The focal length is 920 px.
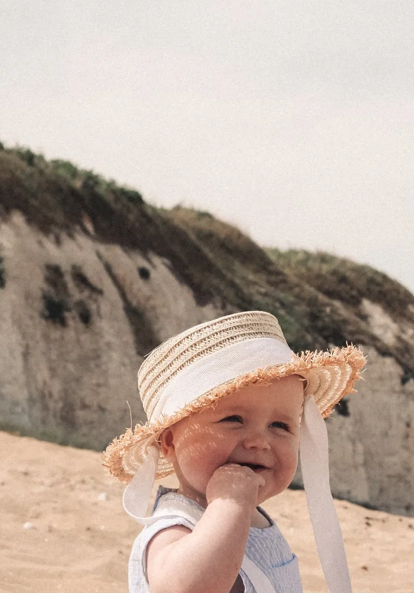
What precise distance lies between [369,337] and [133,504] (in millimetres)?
22350

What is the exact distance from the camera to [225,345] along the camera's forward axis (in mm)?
2920

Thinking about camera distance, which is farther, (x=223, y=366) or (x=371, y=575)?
(x=371, y=575)

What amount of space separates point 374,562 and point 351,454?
13961mm

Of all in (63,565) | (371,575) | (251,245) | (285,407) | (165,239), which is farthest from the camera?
(251,245)

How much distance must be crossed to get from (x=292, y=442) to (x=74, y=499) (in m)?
5.68

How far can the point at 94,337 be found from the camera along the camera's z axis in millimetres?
17384

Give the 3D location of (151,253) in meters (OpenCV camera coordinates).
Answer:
(-1.23, -0.94, 20.77)

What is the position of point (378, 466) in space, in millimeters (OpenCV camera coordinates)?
(4253, 4212, 22592)

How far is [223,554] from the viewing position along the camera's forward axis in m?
2.48

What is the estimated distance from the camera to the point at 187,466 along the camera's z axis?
9.33ft

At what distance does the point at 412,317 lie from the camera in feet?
91.2

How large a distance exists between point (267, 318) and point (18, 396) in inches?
478

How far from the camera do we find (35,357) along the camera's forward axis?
53.3 ft

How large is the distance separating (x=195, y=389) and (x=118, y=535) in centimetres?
462

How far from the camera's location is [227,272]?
76.8 ft

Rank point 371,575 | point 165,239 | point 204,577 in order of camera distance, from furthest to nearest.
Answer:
point 165,239 > point 371,575 > point 204,577

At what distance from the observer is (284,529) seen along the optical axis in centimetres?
849

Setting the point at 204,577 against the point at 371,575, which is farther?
the point at 371,575

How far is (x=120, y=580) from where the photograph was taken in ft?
18.9

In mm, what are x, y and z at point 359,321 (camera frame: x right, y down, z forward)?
(4329, 708, 25958)

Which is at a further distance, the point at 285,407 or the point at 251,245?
the point at 251,245

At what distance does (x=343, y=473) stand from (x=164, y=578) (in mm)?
19057
